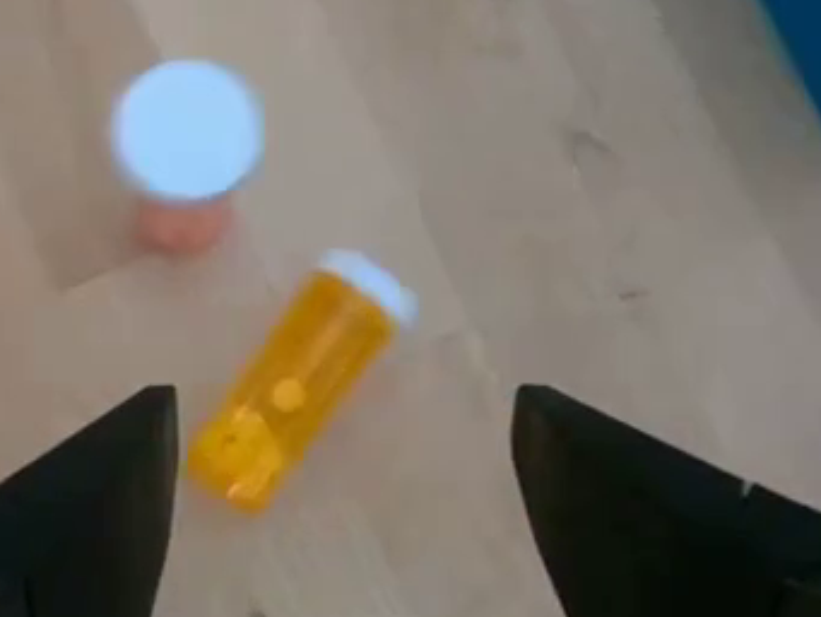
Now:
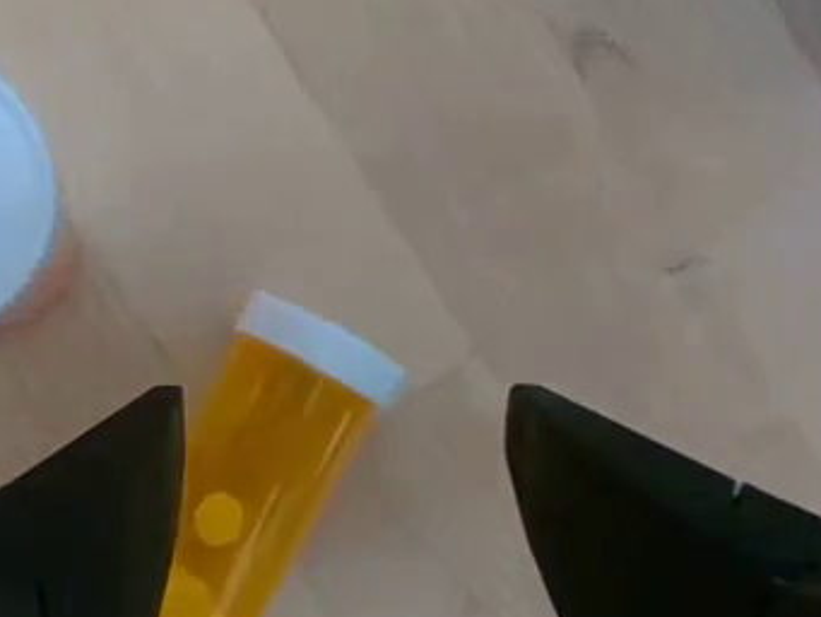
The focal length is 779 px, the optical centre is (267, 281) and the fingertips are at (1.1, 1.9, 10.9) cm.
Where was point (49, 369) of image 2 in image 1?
[201, 286]
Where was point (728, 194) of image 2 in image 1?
[671, 253]
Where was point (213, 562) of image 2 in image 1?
[280, 419]
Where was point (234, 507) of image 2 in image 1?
[303, 383]
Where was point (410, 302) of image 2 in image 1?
[433, 285]
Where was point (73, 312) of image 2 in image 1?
[220, 253]
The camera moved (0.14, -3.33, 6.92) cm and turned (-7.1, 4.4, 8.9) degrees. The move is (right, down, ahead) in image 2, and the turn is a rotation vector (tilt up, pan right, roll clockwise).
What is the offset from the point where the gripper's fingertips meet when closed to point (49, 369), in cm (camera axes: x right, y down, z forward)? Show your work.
Same point in image 1: (201, 286)
Lens distortion: small
Without the rotation = (201, 286) rotated by (7.1, -4.4, -8.9) degrees = (134, 204)
Parallax in y = 204 - 369 = -165 px
Pixels from centre = 204 - 281 = -77 px
Depth = (focal length × move down - pixels from centre × move ahead) / parallax = (779 × (-3.33) - (-77) × 6.92) / (-165) = (-2594.07 - (-532.84)) / (-165) = -2061.23 / (-165) = 12.5 cm
Right of the camera = (x - centre x) × depth / focal length = (49 - 267) × 12.5 / 779 = -3.5 cm
Down from the camera = (y - centre y) × depth / focal length = (369 - 281) × 12.5 / 779 = 1.4 cm
From the fingertips = (right, down, depth) - fingertips = (-3.5, 1.4, 12.5) - (1.1, 1.9, 10.9) = (-4.6, -0.5, 1.6) cm
Would closing now pinch that exact spot? no
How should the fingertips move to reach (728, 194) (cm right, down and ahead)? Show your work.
Same point in image 1: (671, 253)
Lens distortion: small
Without the rotation = (671, 253) rotated by (7.1, -4.4, -8.9) degrees = (588, 102)
Parallax in x = 588 - 728 = -140 px
Pixels from centre = 588 - 267 = 321 px
Depth = (focal length × move right - pixels from centre × move ahead) / parallax = (779 × 0.14 - 321 × 6.92) / (-140) = (109.06 - 2221.32) / (-140) = -2112.26 / (-140) = 15.1 cm
Right of the camera = (x - centre x) × depth / focal length = (728 - 267) × 15.1 / 779 = 8.9 cm
Down from the camera = (y - centre y) × depth / focal length = (194 - 281) × 15.1 / 779 = -1.7 cm
From the fingertips = (right, down, depth) - fingertips = (8.9, -1.7, 15.1) - (1.1, 1.9, 10.9) = (7.8, -3.6, 4.2) cm
Would closing now pinch that exact spot? no
